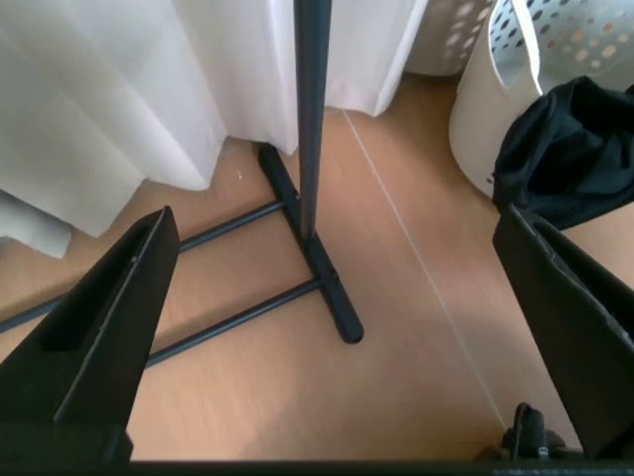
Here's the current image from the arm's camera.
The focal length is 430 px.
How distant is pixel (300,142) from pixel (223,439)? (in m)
0.555
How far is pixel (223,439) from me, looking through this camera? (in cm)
72.9
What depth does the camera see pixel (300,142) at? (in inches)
16.2
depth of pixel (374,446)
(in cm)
73.3
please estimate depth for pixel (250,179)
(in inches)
33.5
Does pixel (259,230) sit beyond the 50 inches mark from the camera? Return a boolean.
false
